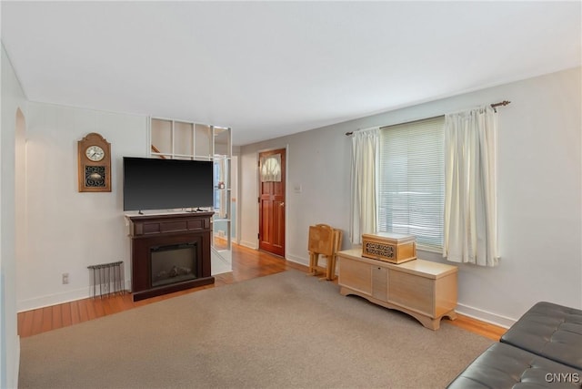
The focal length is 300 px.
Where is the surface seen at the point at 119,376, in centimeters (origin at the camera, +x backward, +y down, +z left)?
(-212, 130, 122)

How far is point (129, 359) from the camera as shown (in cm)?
233

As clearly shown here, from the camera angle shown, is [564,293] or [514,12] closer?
[514,12]

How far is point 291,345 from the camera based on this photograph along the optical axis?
2.53m

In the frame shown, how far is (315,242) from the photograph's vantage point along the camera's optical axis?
4539mm

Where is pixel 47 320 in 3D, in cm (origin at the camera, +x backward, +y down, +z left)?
(-304, 129, 250)

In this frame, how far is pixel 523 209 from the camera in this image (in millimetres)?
2738

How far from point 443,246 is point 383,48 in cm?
220

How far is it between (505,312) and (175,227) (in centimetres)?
379

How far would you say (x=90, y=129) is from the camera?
142 inches

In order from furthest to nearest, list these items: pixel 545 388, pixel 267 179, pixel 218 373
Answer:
pixel 267 179, pixel 218 373, pixel 545 388

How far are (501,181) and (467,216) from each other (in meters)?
0.44

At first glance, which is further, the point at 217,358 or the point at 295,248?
the point at 295,248

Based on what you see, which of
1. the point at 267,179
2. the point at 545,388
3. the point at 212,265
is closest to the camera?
the point at 545,388

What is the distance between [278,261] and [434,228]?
9.42ft

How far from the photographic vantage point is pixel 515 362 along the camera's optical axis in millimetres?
1479

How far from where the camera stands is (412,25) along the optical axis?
69.7 inches

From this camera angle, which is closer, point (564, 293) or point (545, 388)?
point (545, 388)

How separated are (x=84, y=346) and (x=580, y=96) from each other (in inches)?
182

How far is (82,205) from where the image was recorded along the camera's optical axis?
3604 millimetres

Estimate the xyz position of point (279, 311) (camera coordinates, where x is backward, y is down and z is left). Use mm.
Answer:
(-3238, 1271, 124)

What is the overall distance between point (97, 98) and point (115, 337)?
2419mm

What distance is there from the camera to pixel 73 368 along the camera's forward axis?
7.26 feet
